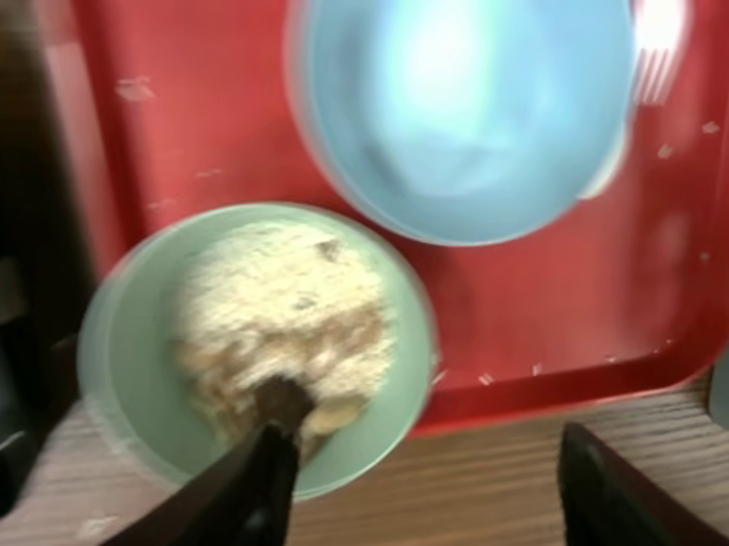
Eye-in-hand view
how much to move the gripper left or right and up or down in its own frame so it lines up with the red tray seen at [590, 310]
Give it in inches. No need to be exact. Right by 3 in, down by 2 in.
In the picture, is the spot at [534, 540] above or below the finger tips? Below.
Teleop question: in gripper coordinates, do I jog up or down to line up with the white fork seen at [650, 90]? Up.
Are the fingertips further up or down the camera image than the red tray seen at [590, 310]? Down.
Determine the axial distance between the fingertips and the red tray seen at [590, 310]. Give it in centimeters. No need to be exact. 15 cm.
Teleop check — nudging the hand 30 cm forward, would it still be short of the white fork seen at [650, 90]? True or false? False.
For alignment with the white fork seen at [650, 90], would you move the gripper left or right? Right.
